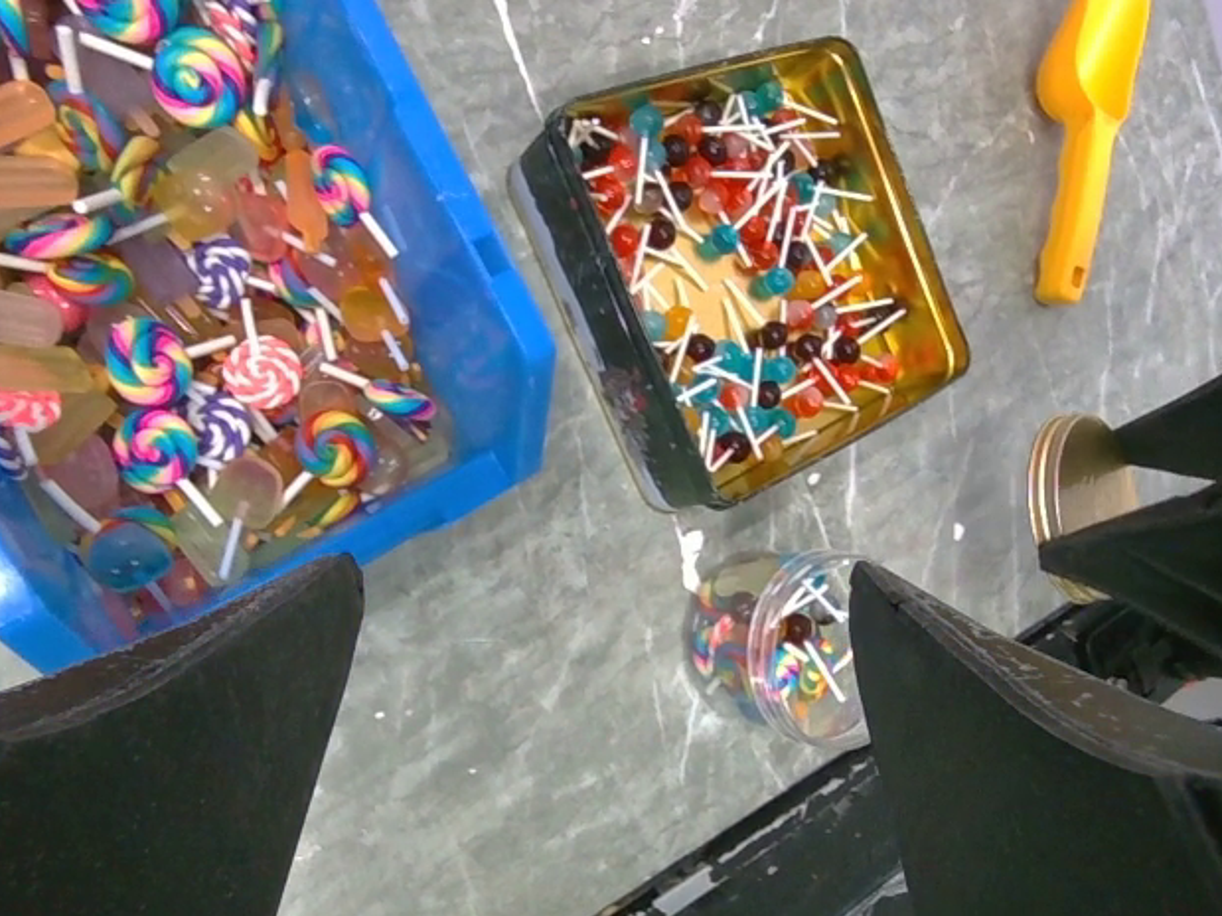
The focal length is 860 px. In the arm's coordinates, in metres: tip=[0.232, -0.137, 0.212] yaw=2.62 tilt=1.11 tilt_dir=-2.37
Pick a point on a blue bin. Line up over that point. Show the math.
Blue bin: pixel (42, 603)
Where the gripper would land: (364, 590)
Offset right in the image ≈ -0.091 m
Offset up in the image ≈ -0.006 m
Image right, in the arm's axes = (cos(yaw), sin(yaw)) = (cos(2.62), sin(2.62)) = (-0.867, 0.498)
Image up, in the arm's axes = (-sin(yaw), cos(yaw)) = (-0.498, -0.867)
Move = offset right × image right + offset up × image up = -0.091 × (-0.867, 0.498) + (-0.006) × (-0.498, -0.867) = (0.082, -0.040) m
Target = tip + move = (0.232, -0.137) + (0.082, -0.040) = (0.314, -0.177) m
Distance to move = √(0.082² + (-0.040)²) = 0.091 m
Lined up to begin with (within 0.02 m)? 0.091 ≥ 0.02, so no
